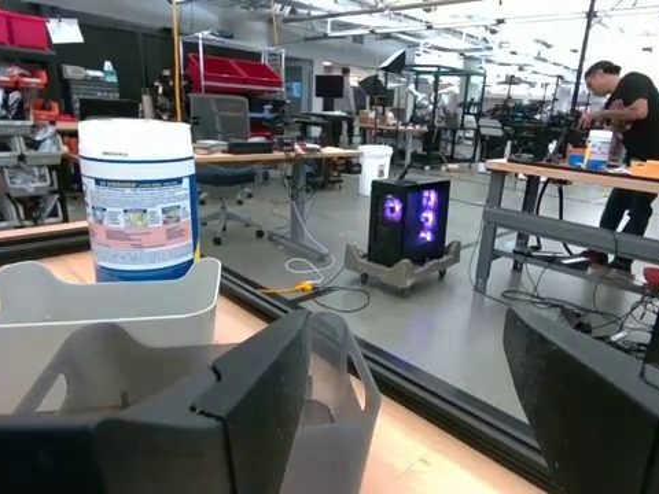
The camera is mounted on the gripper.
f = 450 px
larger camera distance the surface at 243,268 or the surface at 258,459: the surface at 243,268
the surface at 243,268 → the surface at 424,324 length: 4.3 ft
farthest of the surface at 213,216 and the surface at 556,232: the surface at 213,216
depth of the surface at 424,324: 7.7 ft
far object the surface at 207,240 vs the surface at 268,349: the surface at 207,240
